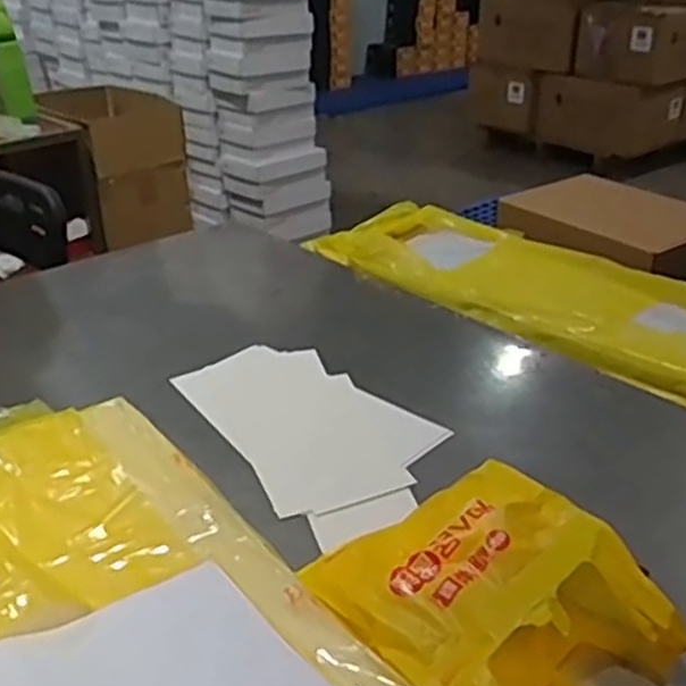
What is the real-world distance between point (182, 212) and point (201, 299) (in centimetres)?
134.1

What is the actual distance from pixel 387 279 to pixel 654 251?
47.6 cm

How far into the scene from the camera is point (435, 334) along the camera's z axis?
4.028 ft

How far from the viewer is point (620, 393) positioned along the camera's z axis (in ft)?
3.433

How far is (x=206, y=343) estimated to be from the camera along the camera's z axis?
3.980ft

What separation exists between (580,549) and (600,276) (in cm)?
76.4

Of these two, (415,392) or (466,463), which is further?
(415,392)

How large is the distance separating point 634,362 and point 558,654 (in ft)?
1.828

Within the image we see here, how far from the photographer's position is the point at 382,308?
51.78 inches

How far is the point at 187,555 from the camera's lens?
70.8 cm

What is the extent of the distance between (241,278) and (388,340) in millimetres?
272

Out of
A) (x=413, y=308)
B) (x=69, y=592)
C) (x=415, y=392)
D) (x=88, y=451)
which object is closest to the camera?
(x=69, y=592)

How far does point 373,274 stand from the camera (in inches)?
55.91

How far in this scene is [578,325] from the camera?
1.172 m

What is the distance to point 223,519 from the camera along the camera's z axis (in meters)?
0.747

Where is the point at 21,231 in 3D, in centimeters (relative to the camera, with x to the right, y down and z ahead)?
(-67.5, -23.2, 178.9)

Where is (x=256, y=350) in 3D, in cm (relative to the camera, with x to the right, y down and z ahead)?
(-12.0, 1.1, 115.7)

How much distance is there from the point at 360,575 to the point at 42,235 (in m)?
1.298

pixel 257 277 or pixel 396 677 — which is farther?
pixel 257 277

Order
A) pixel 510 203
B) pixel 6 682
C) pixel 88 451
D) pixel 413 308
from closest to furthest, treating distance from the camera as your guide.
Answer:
pixel 6 682 → pixel 88 451 → pixel 413 308 → pixel 510 203

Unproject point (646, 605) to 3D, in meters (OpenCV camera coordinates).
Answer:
(0.236, 0.204, 0.622)

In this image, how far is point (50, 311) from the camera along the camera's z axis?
1343mm
